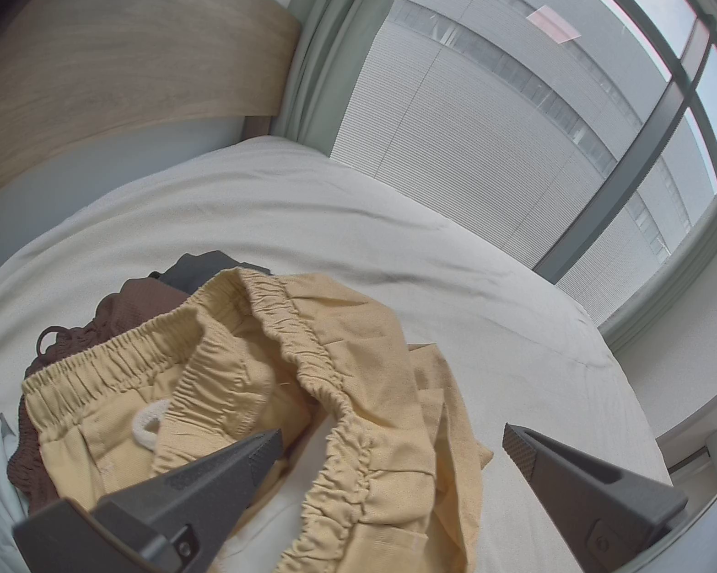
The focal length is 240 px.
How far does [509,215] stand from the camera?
42.55 inches

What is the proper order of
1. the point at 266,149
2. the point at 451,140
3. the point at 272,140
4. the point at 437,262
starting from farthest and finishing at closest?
the point at 451,140 > the point at 272,140 > the point at 266,149 > the point at 437,262

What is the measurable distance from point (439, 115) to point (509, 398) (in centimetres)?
109.7

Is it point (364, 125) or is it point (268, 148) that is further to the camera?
point (364, 125)

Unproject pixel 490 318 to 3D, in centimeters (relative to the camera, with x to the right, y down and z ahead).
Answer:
(28.7, 6.5, 46.4)

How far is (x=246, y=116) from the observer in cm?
72.1

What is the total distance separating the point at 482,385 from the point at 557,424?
7.81 inches

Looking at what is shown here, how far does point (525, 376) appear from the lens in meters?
0.360

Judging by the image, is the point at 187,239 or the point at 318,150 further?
the point at 318,150

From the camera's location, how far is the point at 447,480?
0.152m

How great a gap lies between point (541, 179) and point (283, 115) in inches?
48.31

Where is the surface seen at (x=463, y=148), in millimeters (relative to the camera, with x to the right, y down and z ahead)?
(456, -642, 942)

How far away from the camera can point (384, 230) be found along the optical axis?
56.0cm

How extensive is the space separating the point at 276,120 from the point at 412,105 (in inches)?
22.27

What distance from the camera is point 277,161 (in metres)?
0.647

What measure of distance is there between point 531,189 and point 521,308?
79.7cm

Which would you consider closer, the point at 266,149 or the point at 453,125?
the point at 266,149

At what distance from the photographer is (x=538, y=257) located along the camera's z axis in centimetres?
118.7

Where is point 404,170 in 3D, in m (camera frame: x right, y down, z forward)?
(0.200, -0.540, 1.035)

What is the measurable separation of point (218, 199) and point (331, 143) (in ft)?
2.333

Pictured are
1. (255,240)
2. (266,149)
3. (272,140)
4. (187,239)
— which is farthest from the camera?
(272,140)

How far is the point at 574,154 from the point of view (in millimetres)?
824

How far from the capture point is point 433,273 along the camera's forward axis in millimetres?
499
